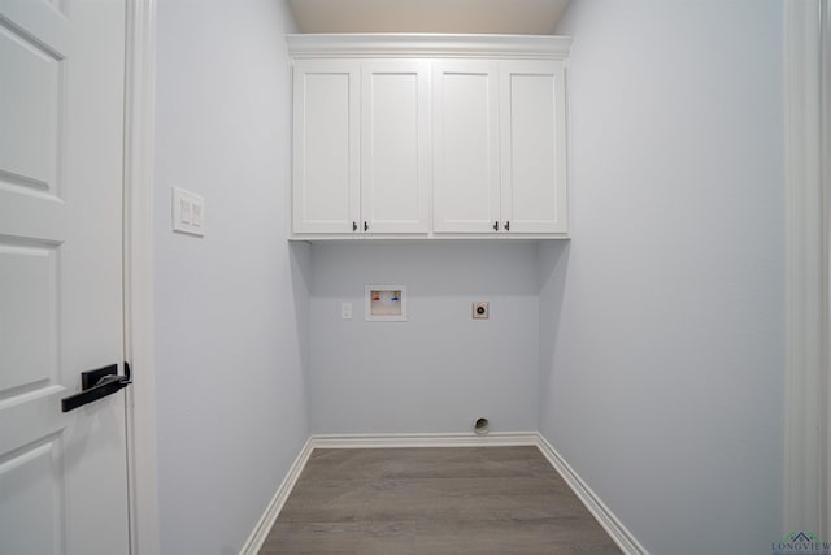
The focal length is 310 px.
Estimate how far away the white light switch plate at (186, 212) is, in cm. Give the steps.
Edge pixels: (188, 190), (188, 234)
Actual size ≈ 13.8 cm
Apparent size = 234 - 190 = 44 px
Distance from the camera = focal length · actual size / apparent size = 310 · 13.8 / 44 = 97.2 cm
